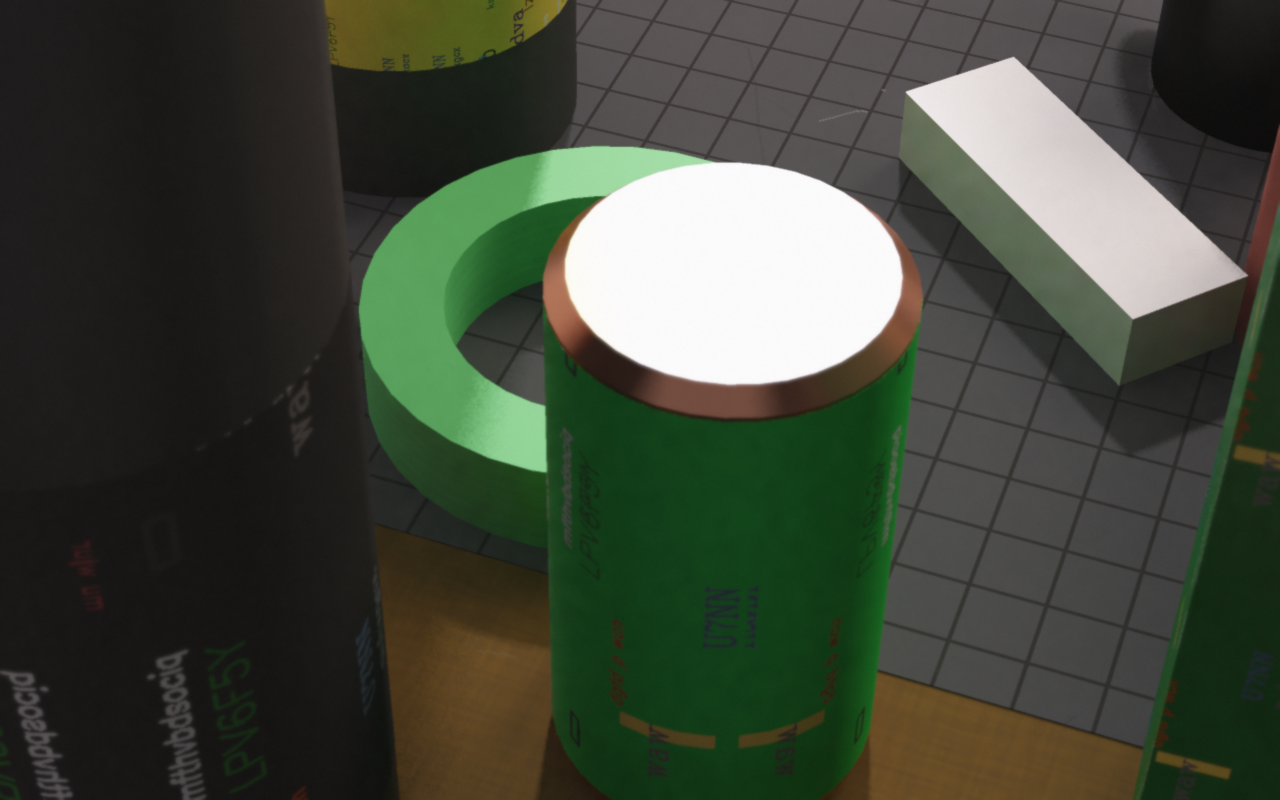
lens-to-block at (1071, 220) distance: 23.1 inches.
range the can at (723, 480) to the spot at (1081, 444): 7.0 inches.
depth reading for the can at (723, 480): 16.1 inches.
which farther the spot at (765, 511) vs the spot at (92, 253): The spot at (765, 511).
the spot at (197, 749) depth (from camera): 15.0 inches.
